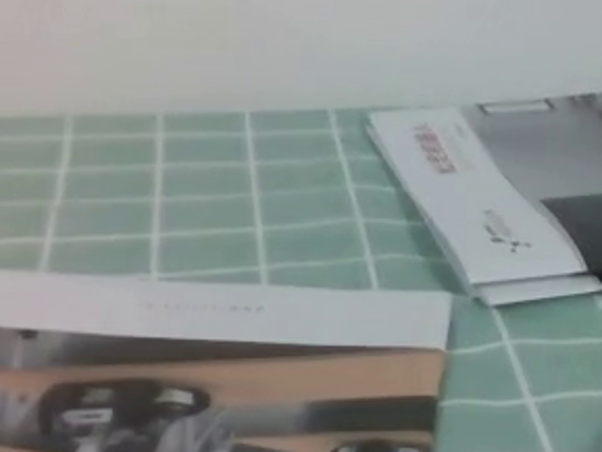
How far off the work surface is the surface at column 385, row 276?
0.0 in

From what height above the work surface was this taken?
10.7 in

